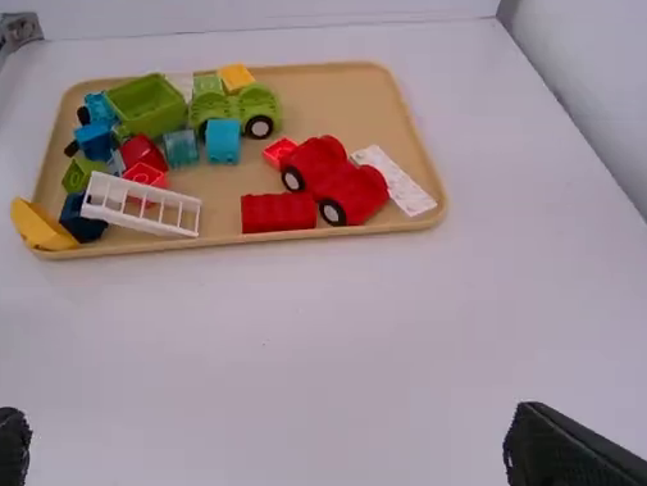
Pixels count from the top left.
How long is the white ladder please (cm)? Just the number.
9.8
